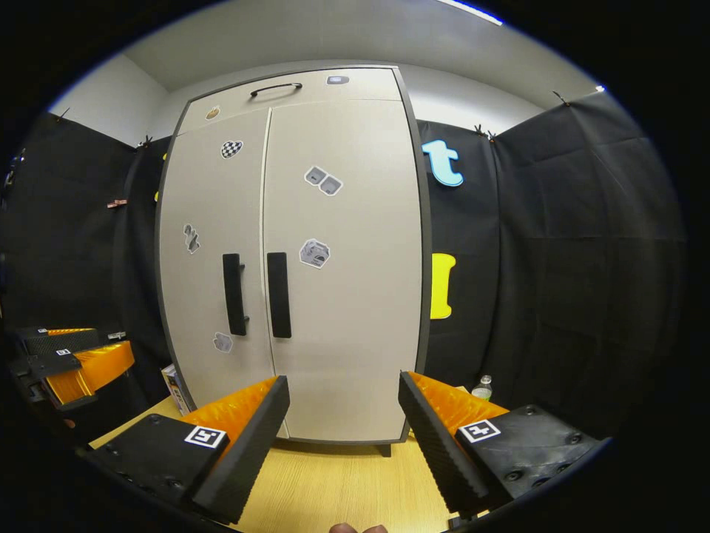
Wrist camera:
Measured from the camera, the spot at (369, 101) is 0.35 m away.
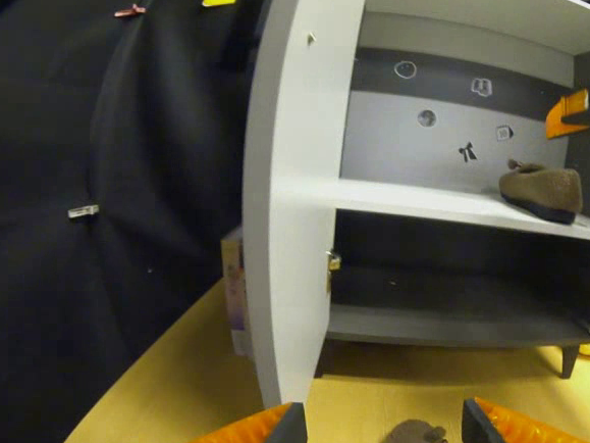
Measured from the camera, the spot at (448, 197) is 0.49 m away.
